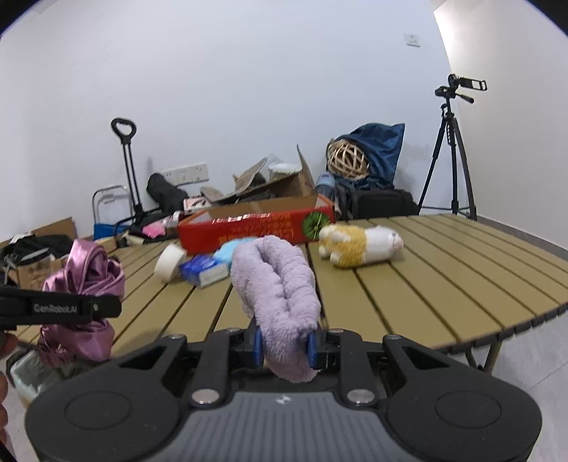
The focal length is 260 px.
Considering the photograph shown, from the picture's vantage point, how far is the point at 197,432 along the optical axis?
0.043 metres

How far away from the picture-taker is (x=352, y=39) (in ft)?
3.296

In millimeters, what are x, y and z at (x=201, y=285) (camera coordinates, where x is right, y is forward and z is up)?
(-124, 375, -43)

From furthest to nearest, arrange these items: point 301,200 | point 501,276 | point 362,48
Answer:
point 362,48, point 301,200, point 501,276

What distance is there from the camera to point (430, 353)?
73 mm

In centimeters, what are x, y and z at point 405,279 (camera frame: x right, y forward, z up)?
(16.2, 33.0, -3.0)

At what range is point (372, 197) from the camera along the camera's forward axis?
2.871 ft

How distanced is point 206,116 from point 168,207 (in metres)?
0.498

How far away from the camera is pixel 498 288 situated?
0.840 feet

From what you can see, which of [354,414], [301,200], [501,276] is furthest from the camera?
[301,200]

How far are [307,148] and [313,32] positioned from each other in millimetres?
679

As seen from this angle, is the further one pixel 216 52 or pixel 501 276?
pixel 216 52

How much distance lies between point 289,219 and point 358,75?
42.21 inches

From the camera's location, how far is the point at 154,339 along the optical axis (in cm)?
25.6

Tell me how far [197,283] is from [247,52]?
1270 mm

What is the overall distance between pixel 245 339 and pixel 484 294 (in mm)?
301

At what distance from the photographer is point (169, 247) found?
1.338 feet

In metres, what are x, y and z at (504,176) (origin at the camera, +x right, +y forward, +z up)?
(1.548, 1.314, 0.568)

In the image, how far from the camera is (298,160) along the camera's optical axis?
121.5 centimetres

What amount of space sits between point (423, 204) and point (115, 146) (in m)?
1.732

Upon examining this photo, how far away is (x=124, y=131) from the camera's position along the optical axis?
3.472ft

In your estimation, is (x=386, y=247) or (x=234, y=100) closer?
(x=386, y=247)
